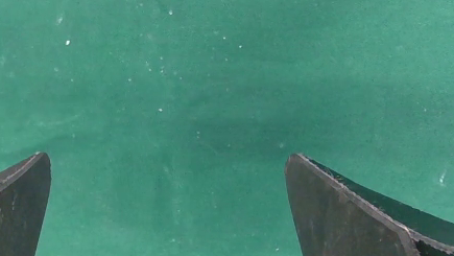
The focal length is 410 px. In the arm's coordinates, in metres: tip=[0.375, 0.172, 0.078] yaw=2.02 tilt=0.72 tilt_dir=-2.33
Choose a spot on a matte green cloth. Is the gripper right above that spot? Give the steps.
Matte green cloth: pixel (173, 24)
Spot straight below the gripper: (205, 125)
Gap right in the picture ≈ -0.016 m
Gap up in the picture ≈ 0.050 m
Picture right, in the arm's axes = (cos(yaw), sin(yaw)) = (cos(2.02), sin(2.02)) = (-0.434, 0.901)
Picture up, in the arm's axes = (-sin(yaw), cos(yaw)) = (-0.901, -0.434)
Move = gap right * picture right + gap up * picture up = -0.016 * (-0.434, 0.901) + 0.050 * (-0.901, -0.434) = (-0.038, -0.036) m
Goal = tip + move = (0.375, 0.172) + (-0.038, -0.036) = (0.337, 0.136) m
Length of the move = sqrt((-0.038)^2 + (-0.036)^2) = 0.052 m
Lined up (within 0.02 m)? 0.052 >= 0.02, so no
